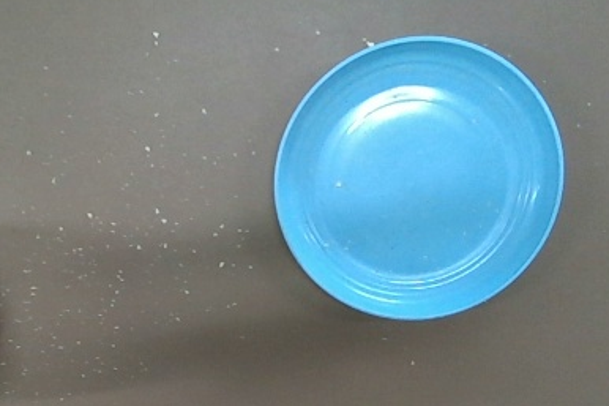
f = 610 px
[INFO] the blue plate at (422,157) width estimate: 7.8 inches
[INFO] the blue plate at (422,157) camera range: 17.4 inches
